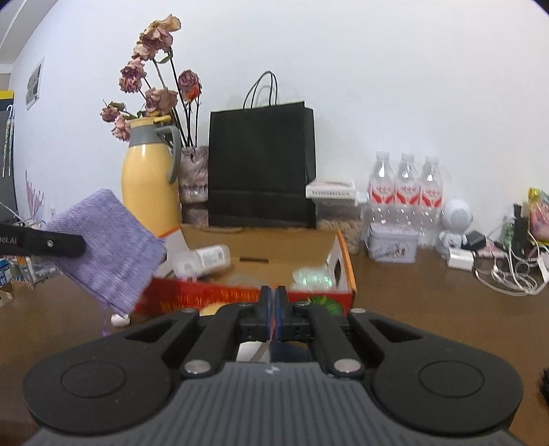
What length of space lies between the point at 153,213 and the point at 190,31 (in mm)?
628

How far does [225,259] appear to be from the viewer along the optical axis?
43.7 cm

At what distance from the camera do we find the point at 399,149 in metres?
0.551

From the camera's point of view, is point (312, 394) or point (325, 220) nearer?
point (312, 394)

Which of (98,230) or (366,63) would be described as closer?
(98,230)

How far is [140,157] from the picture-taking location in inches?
19.29

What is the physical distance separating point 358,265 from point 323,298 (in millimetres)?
255

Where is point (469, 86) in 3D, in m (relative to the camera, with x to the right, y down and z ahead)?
(0.501, -0.368, 0.432)

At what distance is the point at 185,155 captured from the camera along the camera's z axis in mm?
607

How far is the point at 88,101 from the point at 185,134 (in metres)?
0.742

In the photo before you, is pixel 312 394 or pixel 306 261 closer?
pixel 312 394

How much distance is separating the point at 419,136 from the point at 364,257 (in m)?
0.330

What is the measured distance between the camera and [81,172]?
0.988m

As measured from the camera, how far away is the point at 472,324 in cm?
26.5

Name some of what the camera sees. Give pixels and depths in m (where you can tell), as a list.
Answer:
- box (240, 295)
- tin (393, 243): 0.486 m

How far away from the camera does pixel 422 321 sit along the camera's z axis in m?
0.296

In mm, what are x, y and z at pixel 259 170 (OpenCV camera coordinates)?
(-32, -136, 573)

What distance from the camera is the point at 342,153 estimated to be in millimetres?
604
